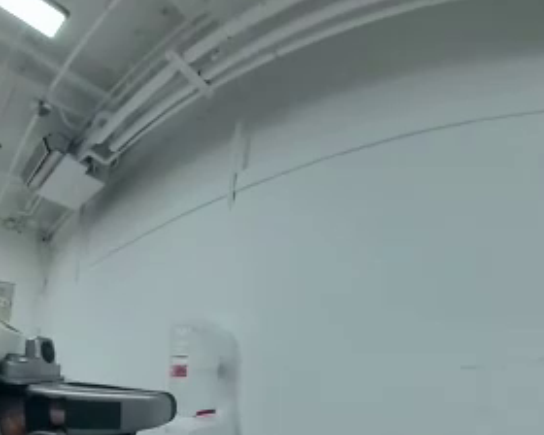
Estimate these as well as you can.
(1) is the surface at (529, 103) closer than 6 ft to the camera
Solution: yes
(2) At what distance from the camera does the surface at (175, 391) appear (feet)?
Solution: 4.2
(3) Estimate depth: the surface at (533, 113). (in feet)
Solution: 3.3
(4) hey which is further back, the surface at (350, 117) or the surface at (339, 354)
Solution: surface at (350, 117)
